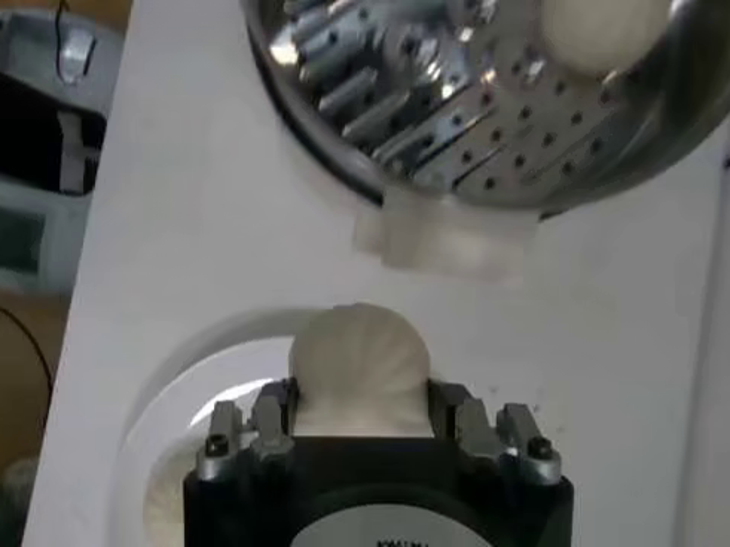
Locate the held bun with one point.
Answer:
(359, 369)

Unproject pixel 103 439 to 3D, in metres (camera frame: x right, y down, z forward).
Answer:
(-0.239, 0.151, 0.428)

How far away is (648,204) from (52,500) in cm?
62.6

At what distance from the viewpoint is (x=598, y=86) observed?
0.329m

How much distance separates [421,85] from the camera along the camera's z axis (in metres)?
0.319

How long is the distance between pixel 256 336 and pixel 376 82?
24.9 centimetres

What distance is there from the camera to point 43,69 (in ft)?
3.208

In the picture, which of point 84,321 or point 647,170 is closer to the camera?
point 647,170

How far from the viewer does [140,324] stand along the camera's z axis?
436mm

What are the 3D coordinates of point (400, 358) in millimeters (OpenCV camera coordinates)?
(16, 40, 229)

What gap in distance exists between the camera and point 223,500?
13.5 centimetres

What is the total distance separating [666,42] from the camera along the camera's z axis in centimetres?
32.4

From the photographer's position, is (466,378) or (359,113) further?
(466,378)

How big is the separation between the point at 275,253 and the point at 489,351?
0.222 m

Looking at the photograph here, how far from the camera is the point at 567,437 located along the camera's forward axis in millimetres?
470

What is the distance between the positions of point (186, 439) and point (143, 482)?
5.0cm

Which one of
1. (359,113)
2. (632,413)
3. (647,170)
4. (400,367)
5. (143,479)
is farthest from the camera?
(632,413)

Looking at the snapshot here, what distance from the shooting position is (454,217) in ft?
0.861
